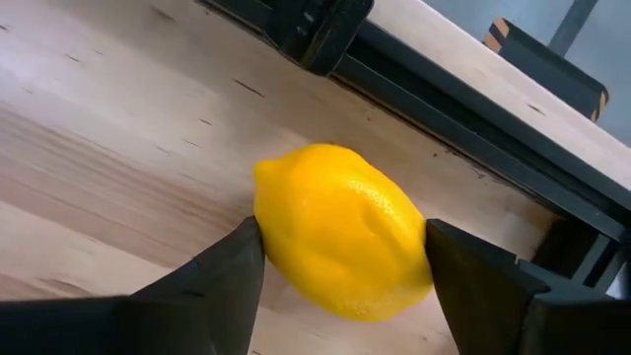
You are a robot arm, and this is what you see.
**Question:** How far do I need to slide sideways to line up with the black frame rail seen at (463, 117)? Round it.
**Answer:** I'd say 4 cm to the right.

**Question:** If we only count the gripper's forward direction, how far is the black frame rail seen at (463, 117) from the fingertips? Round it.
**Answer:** Something like 2 cm.

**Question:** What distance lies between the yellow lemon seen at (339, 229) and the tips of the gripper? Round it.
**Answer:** 2 cm from the fingertips.

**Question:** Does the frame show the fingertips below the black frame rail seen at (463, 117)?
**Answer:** Yes.

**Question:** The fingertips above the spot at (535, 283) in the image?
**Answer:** Yes.

